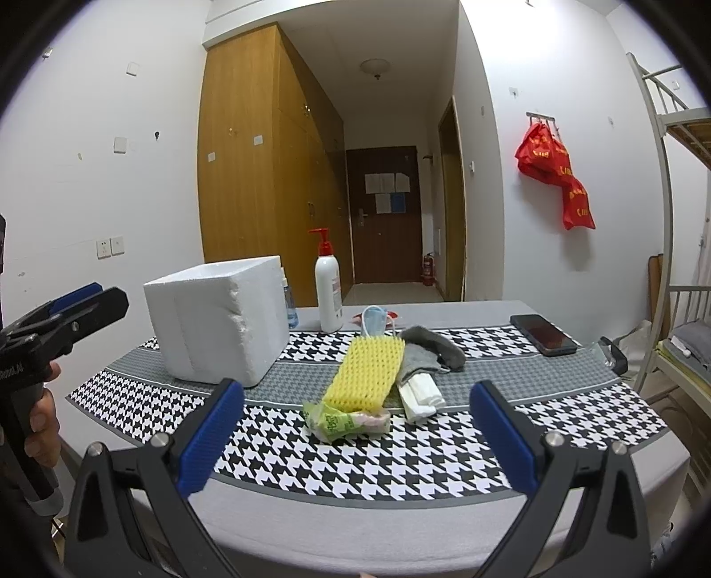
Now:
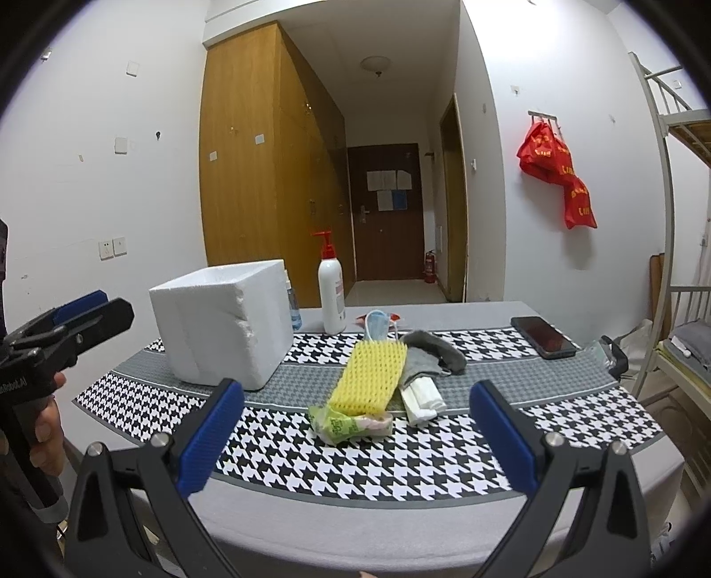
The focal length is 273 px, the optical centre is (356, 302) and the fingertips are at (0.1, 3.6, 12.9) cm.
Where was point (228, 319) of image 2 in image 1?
[222, 314]
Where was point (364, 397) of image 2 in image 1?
[360, 392]
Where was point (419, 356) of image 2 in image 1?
[417, 352]
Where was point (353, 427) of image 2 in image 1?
[348, 423]
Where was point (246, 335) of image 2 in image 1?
[240, 329]
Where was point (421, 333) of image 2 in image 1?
[419, 328]
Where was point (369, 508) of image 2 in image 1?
[367, 508]
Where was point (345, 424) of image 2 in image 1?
[340, 420]
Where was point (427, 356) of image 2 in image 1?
[425, 353]
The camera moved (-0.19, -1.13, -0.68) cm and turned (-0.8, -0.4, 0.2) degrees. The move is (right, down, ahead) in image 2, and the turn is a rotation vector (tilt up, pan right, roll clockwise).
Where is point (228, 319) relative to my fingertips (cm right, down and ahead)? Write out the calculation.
Same point in image 1: (222, 314)
Lens distortion: small
With the camera's turn undone = (222, 314) rotated by (0.8, 0.4, -0.2) degrees = (224, 311)
Disparity in y = 311 - 319 = -8 px, too small to triangulate
Estimated depth ≈ 32.8 cm
Right of the camera ≈ -16.7 cm
Down from the camera ≈ 2.2 cm
Offset = (right, down, depth) - fingertips = (-16.7, 2.2, 32.8) - (0.1, 3.6, 12.9) = (-16.8, -1.4, 19.9) cm
Between the fingers? no
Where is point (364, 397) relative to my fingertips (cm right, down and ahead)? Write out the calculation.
Same point in image 1: (360, 392)
Lens distortion: small
With the camera's turn undone = (360, 392) rotated by (0.8, 0.4, -0.2) degrees = (362, 388)
Disparity in y = 388 - 397 = -9 px, too small to triangulate
Estimated depth ≈ 26.9 cm
Right of the camera ≈ 0.8 cm
Down from the camera ≈ 9.8 cm
Offset = (right, down, depth) - fingertips = (0.8, 9.8, 26.9) - (0.1, 3.6, 12.9) = (0.7, 6.2, 14.0) cm
Between the fingers? no
